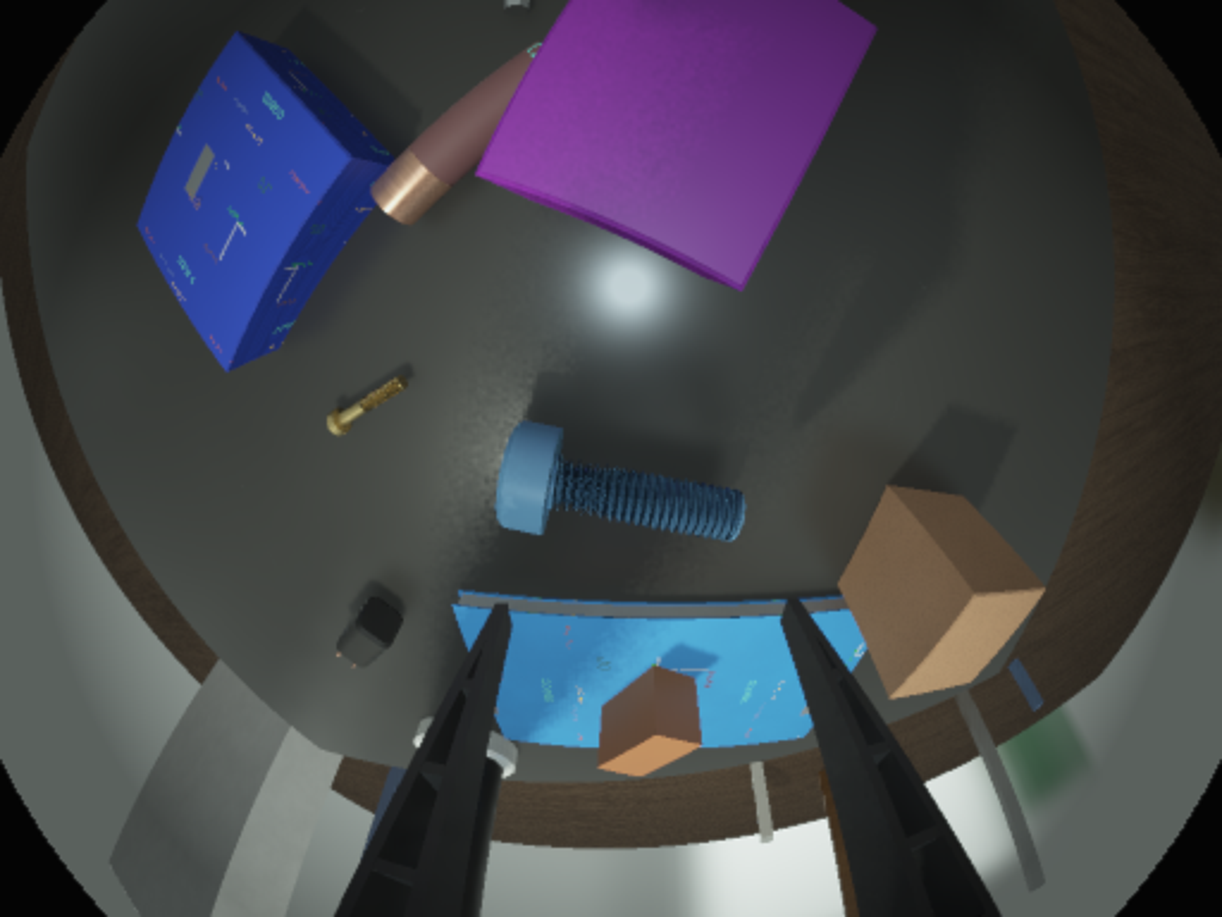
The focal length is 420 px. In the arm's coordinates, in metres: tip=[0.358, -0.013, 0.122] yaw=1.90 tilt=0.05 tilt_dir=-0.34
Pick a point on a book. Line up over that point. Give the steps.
Book: at (631, 638)
Spot straight below the gripper: (644, 494)
Gap right in the picture ≈ -0.003 m
Gap up in the picture ≈ -0.078 m
Picture right, in the arm's axes = (cos(yaw), sin(yaw)) = (cos(1.90), sin(1.90)) = (-0.323, 0.946)
Picture up, in the arm's axes = (-sin(yaw), cos(yaw)) = (-0.946, -0.323)
Move = gap right * picture right + gap up * picture up = -0.003 * (-0.323, 0.946) + (-0.078) * (-0.946, -0.323) = (0.075, 0.022) m
Goal = tip + move = (0.358, -0.013) + (0.075, 0.022) = (0.433, 0.009) m
Length of the move = sqrt(0.075^2 + 0.022^2) = 0.078 m
Lined up before the move (within 0.02 m)? 0.078 >= 0.02, so no
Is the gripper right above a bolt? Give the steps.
Bolt: at (605, 490)
Spot straight below the gripper: (644, 494)
Gap right in the picture ≈ -0.014 m
Gap up in the picture ≈ 0.017 m
Picture right, in the arm's axes = (cos(yaw), sin(yaw)) = (cos(1.90), sin(1.90)) = (-0.323, 0.946)
Picture up, in the arm's axes = (-sin(yaw), cos(yaw)) = (-0.946, -0.323)
Move = gap right * picture right + gap up * picture up = -0.014 * (-0.323, 0.946) + 0.017 * (-0.946, -0.323) = (-0.012, -0.019) m
Goal = tip + move = (0.358, -0.013) + (-0.012, -0.019) = (0.346, -0.032) m
Length of the move = sqrt((-0.012)^2 + (-0.019)^2) = 0.022 m
Lined up (within 0.02 m)? 0.022 >= 0.02, so no
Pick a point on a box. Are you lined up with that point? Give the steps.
Box: at (934, 591)
Spot straight below the gripper: (644, 494)
Gap right in the picture ≈ 0.109 m
Gap up in the picture ≈ -0.008 m
Picture right, in the arm's axes = (cos(yaw), sin(yaw)) = (cos(1.90), sin(1.90)) = (-0.323, 0.946)
Picture up, in the arm's axes = (-sin(yaw), cos(yaw)) = (-0.946, -0.323)
Move = gap right * picture right + gap up * picture up = 0.109 * (-0.323, 0.946) + (-0.008) * (-0.946, -0.323) = (-0.028, 0.106) m
Goal = tip + move = (0.358, -0.013) + (-0.028, 0.106) = (0.330, 0.093) m
Length of the move = sqrt((-0.028)^2 + 0.106^2) = 0.110 m
Lined up (within 0.02 m)? 0.110 >= 0.02, so no
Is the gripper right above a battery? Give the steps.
Battery: at (449, 144)
Spot straight below the gripper: (644, 494)
Gap right in the picture ≈ -0.059 m
Gap up in the picture ≈ 0.129 m
Picture right, in the arm's axes = (cos(yaw), sin(yaw)) = (cos(1.90), sin(1.90)) = (-0.323, 0.946)
Picture up, in the arm's axes = (-sin(yaw), cos(yaw)) = (-0.946, -0.323)
Move = gap right * picture right + gap up * picture up = -0.059 * (-0.323, 0.946) + 0.129 * (-0.946, -0.323) = (-0.103, -0.097) m
Goal = tip + move = (0.358, -0.013) + (-0.103, -0.097) = (0.255, -0.110) m
Length of the move = sqrt((-0.103)^2 + (-0.097)^2) = 0.141 m
Lined up (within 0.02 m)? 0.141 >= 0.02, so no
